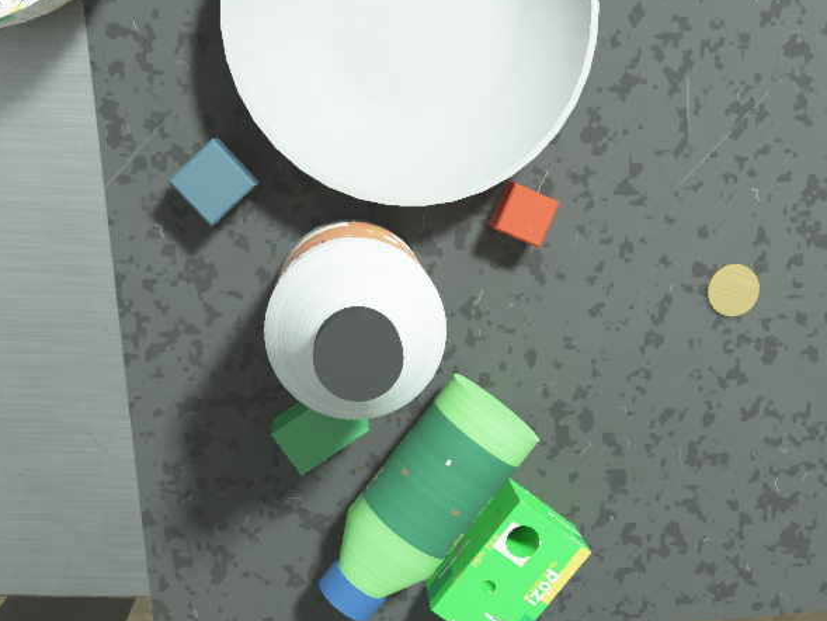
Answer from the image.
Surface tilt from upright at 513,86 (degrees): 53 deg
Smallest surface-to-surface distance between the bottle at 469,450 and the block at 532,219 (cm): 6.8 centimeters
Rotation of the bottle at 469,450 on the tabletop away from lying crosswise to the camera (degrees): 53 deg
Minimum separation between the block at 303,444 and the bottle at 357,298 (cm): 0.7 centimeters
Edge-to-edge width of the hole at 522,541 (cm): 1.6 centimeters
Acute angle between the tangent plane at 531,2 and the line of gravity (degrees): 53 deg
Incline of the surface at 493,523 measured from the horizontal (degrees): 89 deg
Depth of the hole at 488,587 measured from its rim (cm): 0.4 centimeters
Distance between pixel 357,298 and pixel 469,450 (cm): 11.9 centimeters
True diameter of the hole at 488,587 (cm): 0.7 centimeters
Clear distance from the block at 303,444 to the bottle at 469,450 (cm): 1.6 centimeters
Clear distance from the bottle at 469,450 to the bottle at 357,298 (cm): 2.4 centimeters
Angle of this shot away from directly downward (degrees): 11 deg
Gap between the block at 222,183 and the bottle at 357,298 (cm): 3.1 centimeters
